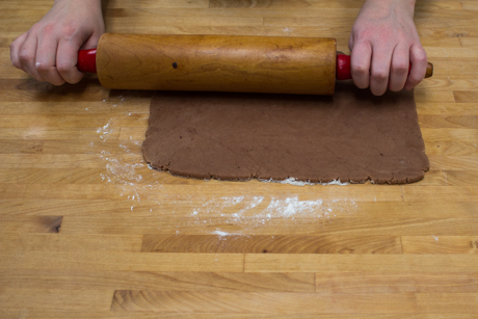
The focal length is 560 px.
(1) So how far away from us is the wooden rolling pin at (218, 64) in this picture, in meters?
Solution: approximately 0.70 meters
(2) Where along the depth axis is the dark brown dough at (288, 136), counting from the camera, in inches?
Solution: approximately 27 inches
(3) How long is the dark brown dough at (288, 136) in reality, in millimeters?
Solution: approximately 342 millimeters
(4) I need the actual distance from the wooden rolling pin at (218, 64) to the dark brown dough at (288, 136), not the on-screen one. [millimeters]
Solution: approximately 124 millimeters
